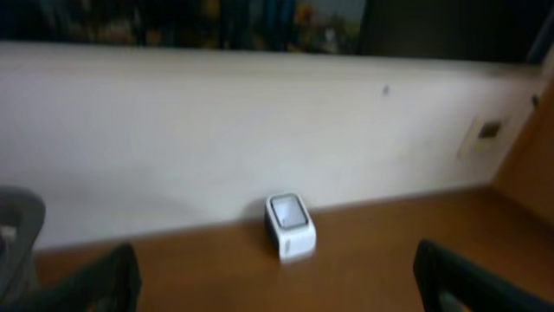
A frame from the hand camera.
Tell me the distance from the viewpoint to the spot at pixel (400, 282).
Approximately 59.8 centimetres.
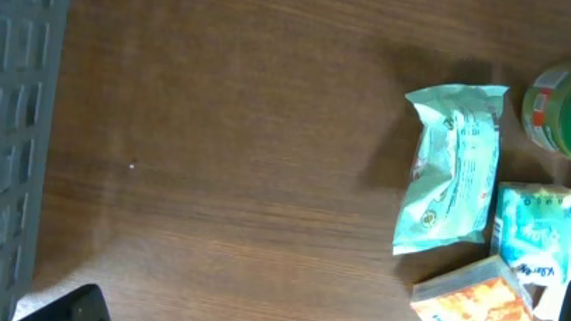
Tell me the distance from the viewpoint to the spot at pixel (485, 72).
Approximately 32.4 centimetres.
